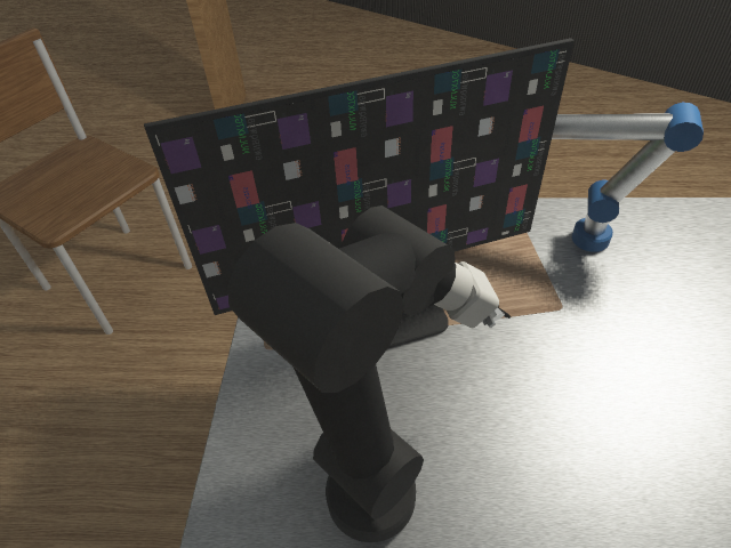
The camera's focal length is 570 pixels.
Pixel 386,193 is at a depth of 88 cm.
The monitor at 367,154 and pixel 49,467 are 149 cm apart.
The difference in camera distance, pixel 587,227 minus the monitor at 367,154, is 34 cm.
